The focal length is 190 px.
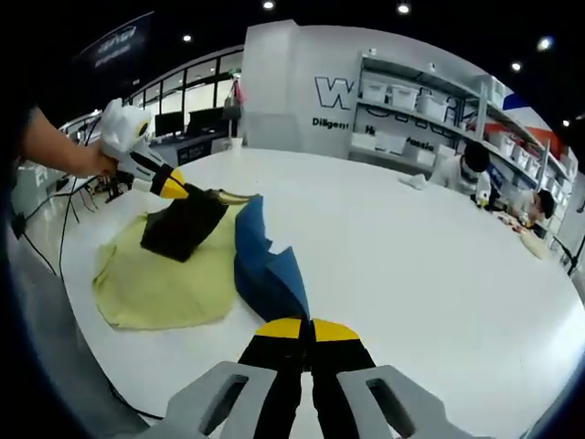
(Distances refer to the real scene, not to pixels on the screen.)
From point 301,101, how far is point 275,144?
1533 millimetres

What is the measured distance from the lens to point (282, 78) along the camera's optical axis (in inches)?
78.92

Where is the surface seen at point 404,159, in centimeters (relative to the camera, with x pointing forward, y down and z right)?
(184.2, -76.9, 112.3)

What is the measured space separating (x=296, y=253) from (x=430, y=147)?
274.4 cm

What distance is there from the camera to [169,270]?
0.25 meters

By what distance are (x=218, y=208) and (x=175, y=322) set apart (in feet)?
0.59

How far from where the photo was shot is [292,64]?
1974 millimetres

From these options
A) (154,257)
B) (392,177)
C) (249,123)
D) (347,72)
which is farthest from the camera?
(347,72)

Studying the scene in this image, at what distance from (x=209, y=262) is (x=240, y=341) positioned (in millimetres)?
145

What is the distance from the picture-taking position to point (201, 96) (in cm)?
296.4

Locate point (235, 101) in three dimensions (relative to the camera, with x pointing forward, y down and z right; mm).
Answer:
(2145, -1778, -942)

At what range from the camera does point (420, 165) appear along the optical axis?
5.883 feet

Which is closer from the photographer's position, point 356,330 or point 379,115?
point 356,330

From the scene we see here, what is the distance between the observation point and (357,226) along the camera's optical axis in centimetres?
41.5

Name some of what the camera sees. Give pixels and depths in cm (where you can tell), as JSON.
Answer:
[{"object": "yellow sheet", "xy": [155, 274], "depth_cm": 23.6}, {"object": "garment", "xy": [265, 265]}]

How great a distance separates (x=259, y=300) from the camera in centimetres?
21.6

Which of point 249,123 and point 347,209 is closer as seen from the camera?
point 347,209

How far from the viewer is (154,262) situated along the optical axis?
10.05 inches
